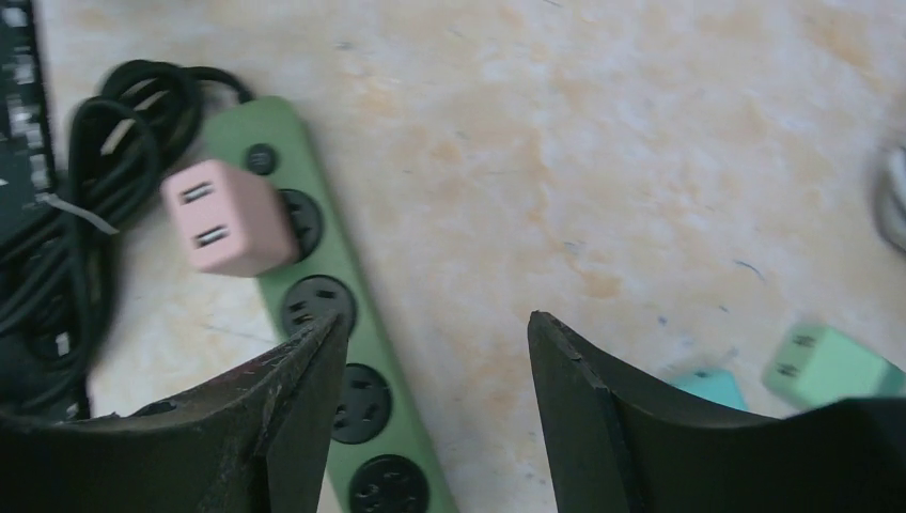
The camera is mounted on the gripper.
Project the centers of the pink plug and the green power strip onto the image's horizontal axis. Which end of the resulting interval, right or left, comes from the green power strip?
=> Right
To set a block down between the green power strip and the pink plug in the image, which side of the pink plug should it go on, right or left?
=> Right
